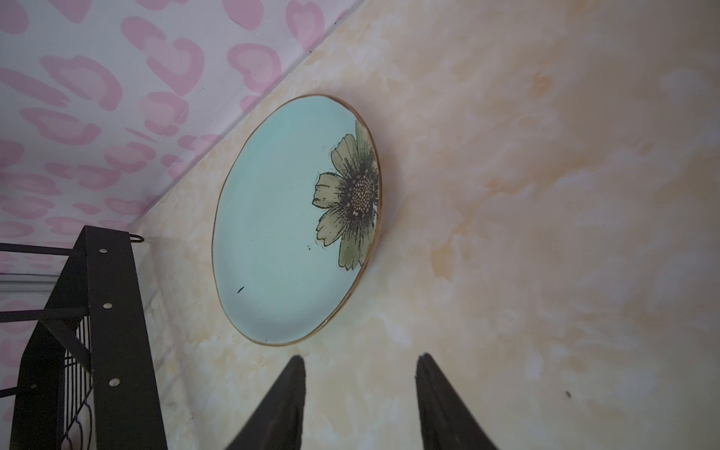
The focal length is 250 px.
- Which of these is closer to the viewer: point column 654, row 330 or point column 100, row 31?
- Point column 654, row 330
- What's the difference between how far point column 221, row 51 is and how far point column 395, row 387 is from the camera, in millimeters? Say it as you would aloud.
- One hundred twenty-four millimetres
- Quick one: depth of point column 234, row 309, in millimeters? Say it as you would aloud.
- Two hundred thirty-one millimetres
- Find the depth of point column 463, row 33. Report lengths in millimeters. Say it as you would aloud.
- One hundred eighty-three millimetres
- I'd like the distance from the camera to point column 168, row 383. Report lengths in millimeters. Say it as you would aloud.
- Three hundred millimetres
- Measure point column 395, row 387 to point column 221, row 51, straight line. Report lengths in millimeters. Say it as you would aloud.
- Three hundred fifty-seven millimetres
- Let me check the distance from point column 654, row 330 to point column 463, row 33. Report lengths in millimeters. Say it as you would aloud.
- One hundred ninety-six millimetres
